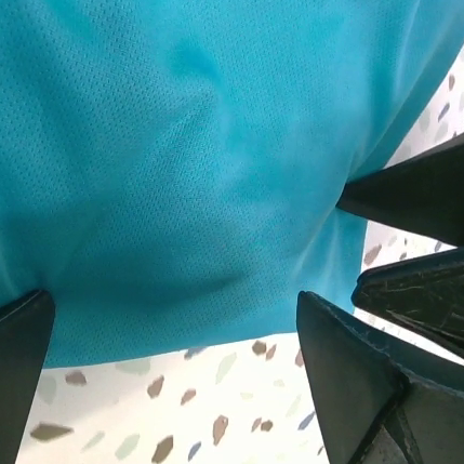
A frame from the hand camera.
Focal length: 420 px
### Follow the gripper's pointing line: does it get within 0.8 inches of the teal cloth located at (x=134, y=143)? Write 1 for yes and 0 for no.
0

